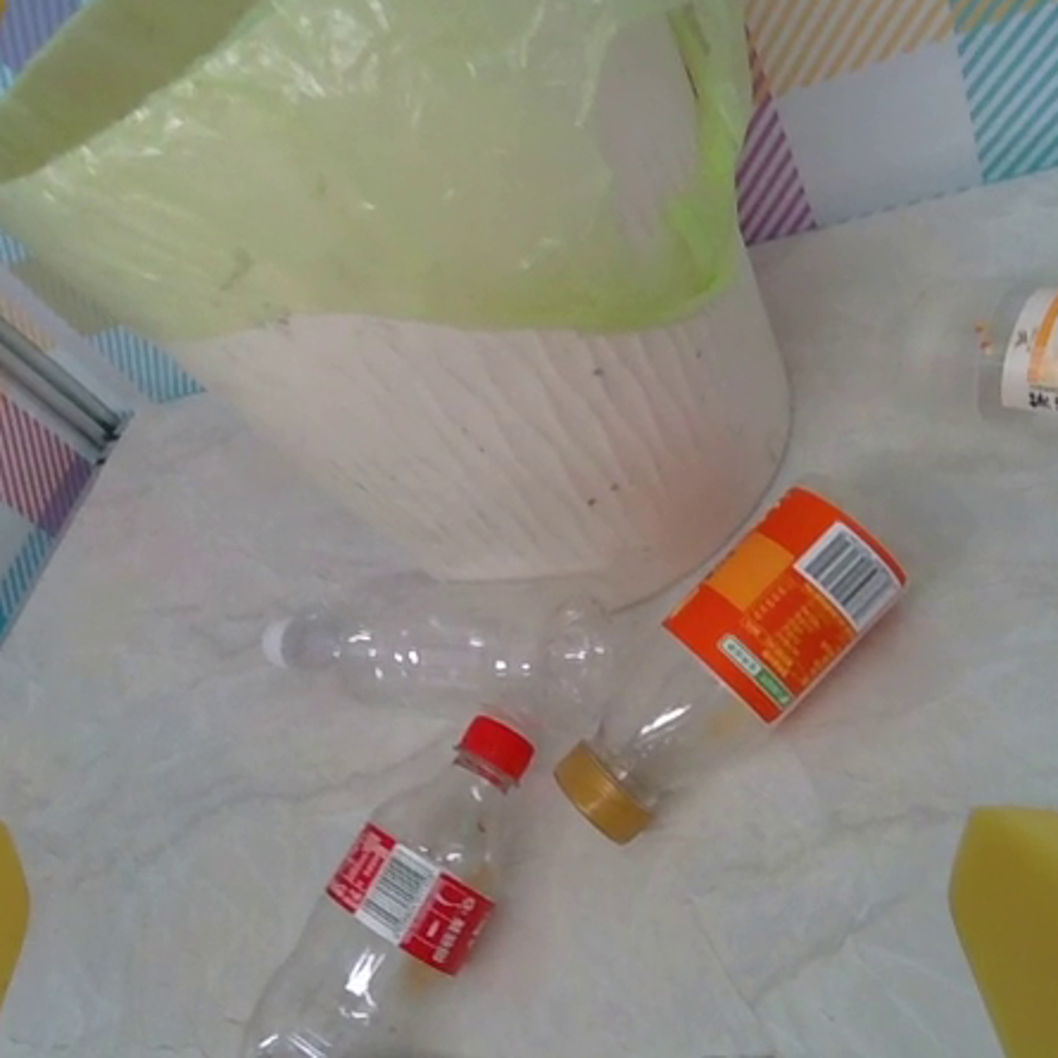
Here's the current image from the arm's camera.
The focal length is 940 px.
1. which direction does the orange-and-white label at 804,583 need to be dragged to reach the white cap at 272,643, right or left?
left
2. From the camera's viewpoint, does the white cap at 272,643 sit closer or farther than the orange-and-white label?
farther
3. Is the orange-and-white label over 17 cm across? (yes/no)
No
